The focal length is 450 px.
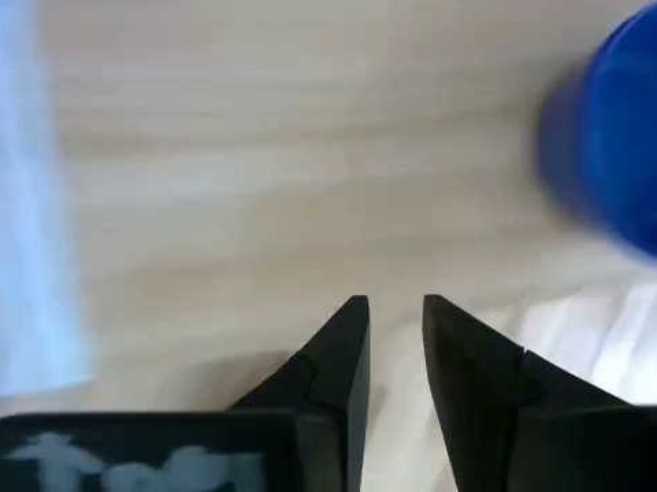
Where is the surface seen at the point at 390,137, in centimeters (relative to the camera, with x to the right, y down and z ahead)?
(3.0, -5.3, 21.4)

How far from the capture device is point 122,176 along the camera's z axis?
196mm

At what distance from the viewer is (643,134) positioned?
0.224m

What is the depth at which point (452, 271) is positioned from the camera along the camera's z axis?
0.739 feet

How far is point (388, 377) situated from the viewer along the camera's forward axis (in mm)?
376

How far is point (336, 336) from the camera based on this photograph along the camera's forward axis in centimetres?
8.2

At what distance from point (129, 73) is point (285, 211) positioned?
0.284ft

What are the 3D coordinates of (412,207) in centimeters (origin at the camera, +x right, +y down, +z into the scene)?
(4.2, -1.9, 21.9)

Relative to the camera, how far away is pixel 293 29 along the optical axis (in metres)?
0.203

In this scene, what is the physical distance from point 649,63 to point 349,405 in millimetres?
256

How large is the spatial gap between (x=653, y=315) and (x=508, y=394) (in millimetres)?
475

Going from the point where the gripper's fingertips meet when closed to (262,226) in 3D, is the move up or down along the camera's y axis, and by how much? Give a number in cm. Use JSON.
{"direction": "up", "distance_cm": 2.8}

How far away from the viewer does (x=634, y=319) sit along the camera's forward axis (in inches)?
16.50

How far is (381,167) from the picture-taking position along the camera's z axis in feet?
0.703

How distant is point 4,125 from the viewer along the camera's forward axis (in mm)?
187

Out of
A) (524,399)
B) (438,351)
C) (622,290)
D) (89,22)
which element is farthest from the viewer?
(622,290)

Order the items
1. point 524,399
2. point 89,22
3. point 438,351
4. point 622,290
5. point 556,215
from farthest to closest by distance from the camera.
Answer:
point 622,290
point 556,215
point 89,22
point 438,351
point 524,399

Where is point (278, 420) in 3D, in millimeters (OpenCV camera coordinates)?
(-4, 14, 35)

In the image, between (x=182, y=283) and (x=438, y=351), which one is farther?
(x=182, y=283)

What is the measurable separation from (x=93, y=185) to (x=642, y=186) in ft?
0.882

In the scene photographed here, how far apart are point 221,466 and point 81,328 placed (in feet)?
0.621

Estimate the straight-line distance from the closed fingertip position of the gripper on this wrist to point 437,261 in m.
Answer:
0.121

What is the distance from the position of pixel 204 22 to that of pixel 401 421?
0.332 meters

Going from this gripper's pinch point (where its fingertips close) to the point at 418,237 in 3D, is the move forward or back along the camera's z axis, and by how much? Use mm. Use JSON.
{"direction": "forward", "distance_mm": 112}

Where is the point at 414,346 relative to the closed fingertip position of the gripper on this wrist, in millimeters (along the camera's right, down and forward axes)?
(55, 68, 271)

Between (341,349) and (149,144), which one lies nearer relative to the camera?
(341,349)
